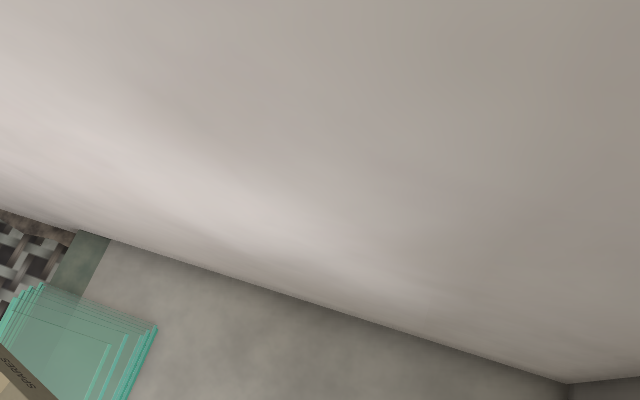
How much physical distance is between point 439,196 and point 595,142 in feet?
0.256

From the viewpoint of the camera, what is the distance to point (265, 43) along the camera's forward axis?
0.146 meters

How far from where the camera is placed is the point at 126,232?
684 millimetres

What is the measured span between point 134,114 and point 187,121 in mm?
36

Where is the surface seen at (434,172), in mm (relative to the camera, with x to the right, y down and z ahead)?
(48, -11, 188)

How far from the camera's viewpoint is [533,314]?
341 mm

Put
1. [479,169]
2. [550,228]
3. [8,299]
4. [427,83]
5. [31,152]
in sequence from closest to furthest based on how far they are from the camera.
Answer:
[427,83], [479,169], [550,228], [31,152], [8,299]

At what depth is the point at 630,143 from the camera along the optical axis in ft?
0.434

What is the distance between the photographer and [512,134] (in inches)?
5.79

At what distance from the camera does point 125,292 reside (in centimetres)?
78.8

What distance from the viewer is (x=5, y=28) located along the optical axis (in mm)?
198

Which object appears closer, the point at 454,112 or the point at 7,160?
the point at 454,112

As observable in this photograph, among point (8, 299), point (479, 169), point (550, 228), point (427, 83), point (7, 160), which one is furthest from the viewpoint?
point (8, 299)

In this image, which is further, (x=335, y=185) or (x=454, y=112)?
(x=335, y=185)

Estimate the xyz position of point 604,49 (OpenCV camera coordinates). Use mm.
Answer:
(67, -35, 106)

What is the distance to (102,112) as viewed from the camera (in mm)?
253

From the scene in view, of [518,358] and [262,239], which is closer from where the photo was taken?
[262,239]

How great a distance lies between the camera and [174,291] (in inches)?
30.37

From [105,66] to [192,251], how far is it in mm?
464

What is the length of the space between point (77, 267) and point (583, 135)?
881mm

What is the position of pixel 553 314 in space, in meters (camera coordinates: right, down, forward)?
(0.168, 0.082, 0.323)

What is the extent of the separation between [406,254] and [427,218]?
77mm

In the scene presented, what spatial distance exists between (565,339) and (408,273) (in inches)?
6.02
